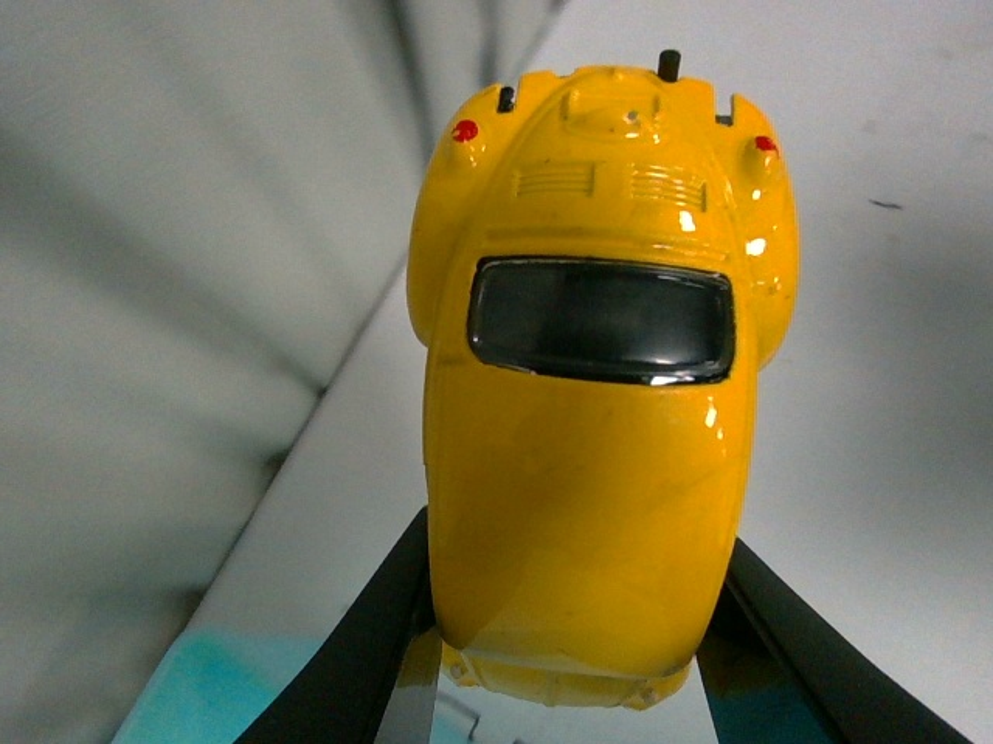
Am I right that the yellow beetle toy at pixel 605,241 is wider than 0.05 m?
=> no
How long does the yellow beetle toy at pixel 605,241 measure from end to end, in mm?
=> 78 mm
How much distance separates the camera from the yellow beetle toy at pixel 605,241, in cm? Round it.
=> 6 cm
